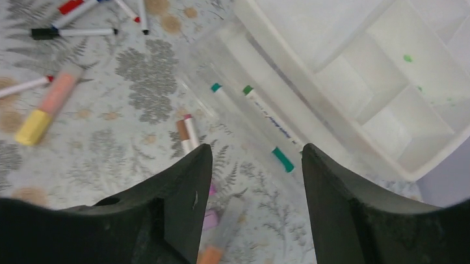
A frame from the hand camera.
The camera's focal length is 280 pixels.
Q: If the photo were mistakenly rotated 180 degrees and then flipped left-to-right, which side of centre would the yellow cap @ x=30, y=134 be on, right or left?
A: left
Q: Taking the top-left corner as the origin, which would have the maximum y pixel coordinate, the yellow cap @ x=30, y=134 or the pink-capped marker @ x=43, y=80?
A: the yellow cap
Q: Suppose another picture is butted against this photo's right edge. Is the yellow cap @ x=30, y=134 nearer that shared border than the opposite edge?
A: no
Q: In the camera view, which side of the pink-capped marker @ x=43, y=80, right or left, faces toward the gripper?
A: right
